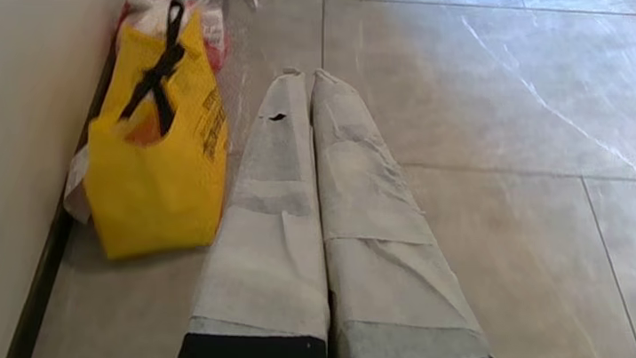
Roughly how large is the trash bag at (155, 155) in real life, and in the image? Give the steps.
Physical size ≈ 29.7 cm
Opposite edges: (149, 252), (164, 37)
Size in the image = √((164 − 149)² + (252 − 37)²) = 216 px
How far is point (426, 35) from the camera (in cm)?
115.4
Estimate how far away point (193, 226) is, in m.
0.780
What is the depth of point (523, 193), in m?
0.910
